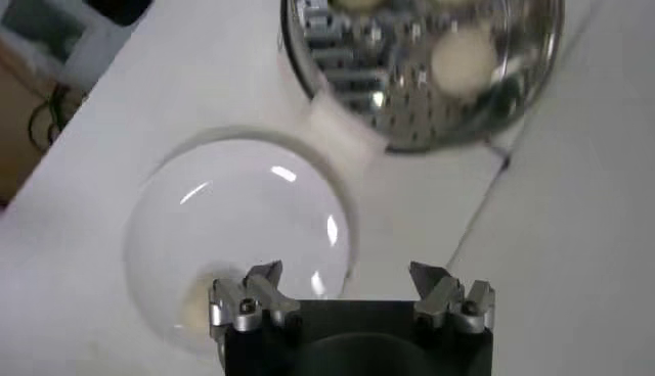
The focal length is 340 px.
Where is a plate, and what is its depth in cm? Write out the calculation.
Location: (246, 235)
Endpoints: (126, 275), (343, 186)
Apparent size = sqrt((343 - 126)^2 + (275 - 186)^2) = 235 px
Actual size ≈ 32.4 cm
Distance from the camera = focal length * actual size / apparent size = 340 * 32.4 / 235 = 46.9 cm
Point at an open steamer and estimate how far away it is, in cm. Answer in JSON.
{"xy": [430, 71], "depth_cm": 39.0}
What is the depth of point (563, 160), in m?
0.612
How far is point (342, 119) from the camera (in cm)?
31.3
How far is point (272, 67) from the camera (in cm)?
49.5
